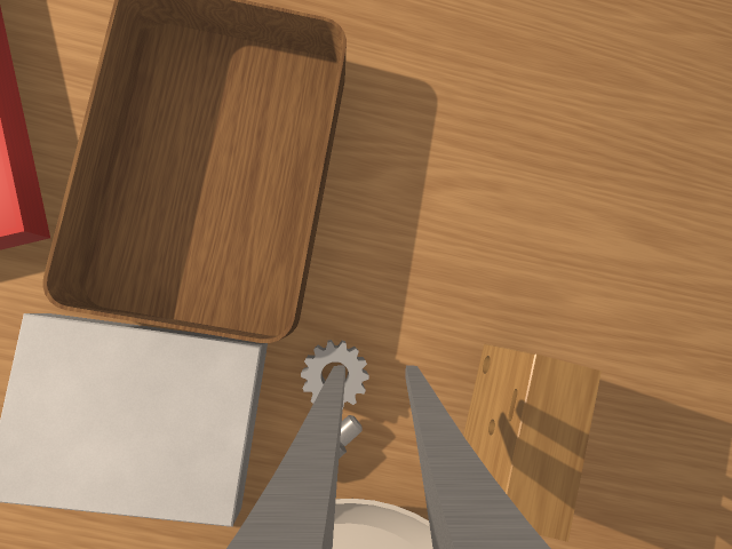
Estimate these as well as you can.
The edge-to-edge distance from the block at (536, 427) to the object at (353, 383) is 60 millimetres.
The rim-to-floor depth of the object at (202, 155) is 30 millimetres.
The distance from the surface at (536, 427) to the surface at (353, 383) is 86 millimetres.
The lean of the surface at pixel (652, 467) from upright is 90 deg.
